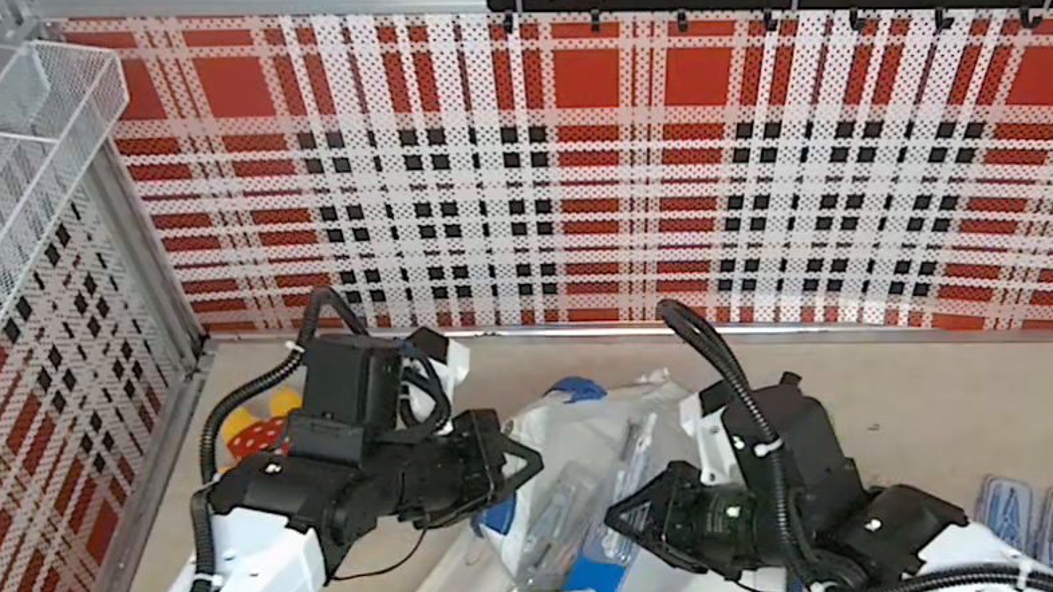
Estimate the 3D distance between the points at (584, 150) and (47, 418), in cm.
62.0
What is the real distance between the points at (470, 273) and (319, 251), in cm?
18.3
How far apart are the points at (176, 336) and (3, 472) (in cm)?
35.2
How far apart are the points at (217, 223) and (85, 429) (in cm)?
27.8
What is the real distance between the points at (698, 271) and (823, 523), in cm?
66.2
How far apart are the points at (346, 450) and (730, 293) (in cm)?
74.2
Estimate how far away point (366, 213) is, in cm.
115.1
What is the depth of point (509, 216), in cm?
115.5
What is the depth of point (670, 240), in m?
1.190
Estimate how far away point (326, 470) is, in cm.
59.2
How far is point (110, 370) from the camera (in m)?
1.115
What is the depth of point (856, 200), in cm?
114.5
